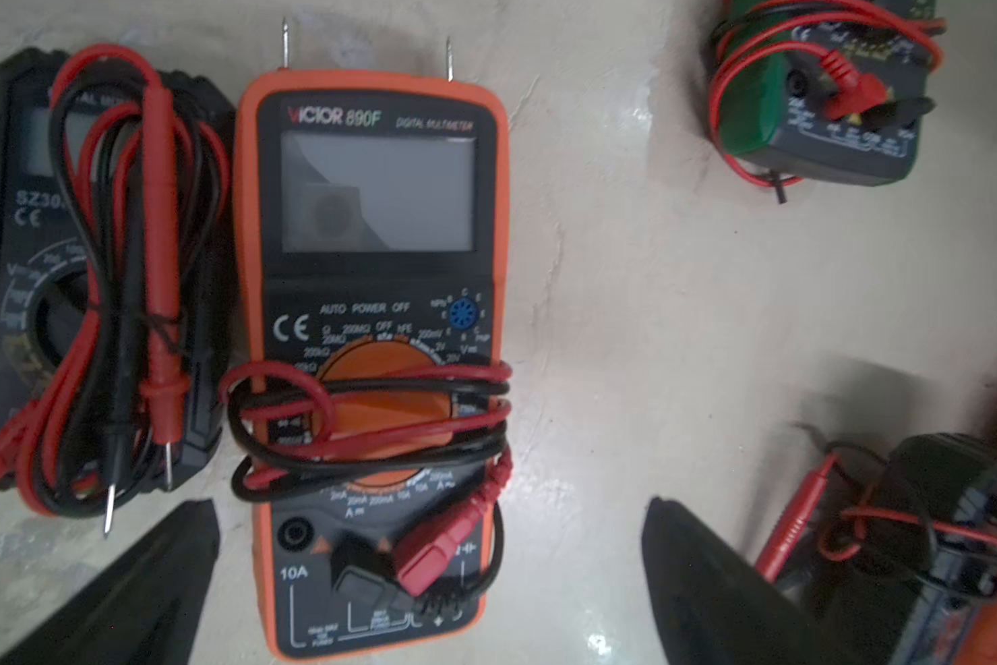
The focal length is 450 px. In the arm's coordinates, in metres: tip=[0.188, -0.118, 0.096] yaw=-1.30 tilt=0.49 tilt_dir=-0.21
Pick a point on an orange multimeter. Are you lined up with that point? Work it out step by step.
Orange multimeter: pixel (373, 357)
Where the gripper would land: (410, 456)
Offset right in the picture ≈ -0.009 m
Offset up in the picture ≈ 0.025 m
Picture right, in the arm's axes = (cos(yaw), sin(yaw)) = (cos(-1.30), sin(-1.30)) = (0.267, -0.964)
Picture up, in the arm's axes = (-sin(yaw), cos(yaw)) = (0.964, 0.267)
Move = offset right · picture right + offset up · picture up = -0.009 · (0.267, -0.964) + 0.025 · (0.964, 0.267) = (0.022, 0.015) m
New position = tip + move = (0.188, -0.118) + (0.022, 0.015) = (0.210, -0.103) m
Distance to move = √(0.022² + 0.015²) = 0.027 m
Lined up (within 0.02 m)? 0.027 ≥ 0.02, so no
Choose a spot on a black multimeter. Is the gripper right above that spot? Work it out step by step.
Black multimeter: pixel (50, 239)
Where the gripper would land: (410, 456)
Offset right in the picture ≈ -0.097 m
Offset up in the picture ≈ 0.057 m
Picture right, in the arm's axes = (cos(yaw), sin(yaw)) = (cos(-1.30), sin(-1.30)) = (0.267, -0.964)
Picture up, in the arm's axes = (-sin(yaw), cos(yaw)) = (0.964, 0.267)
Move = offset right · picture right + offset up · picture up = -0.097 · (0.267, -0.964) + 0.057 · (0.964, 0.267) = (0.029, 0.109) m
New position = tip + move = (0.188, -0.118) + (0.029, 0.109) = (0.217, -0.009) m
Distance to move = √(0.029² + 0.109²) = 0.113 m
Lined up (within 0.02 m)? 0.113 ≥ 0.02, so no
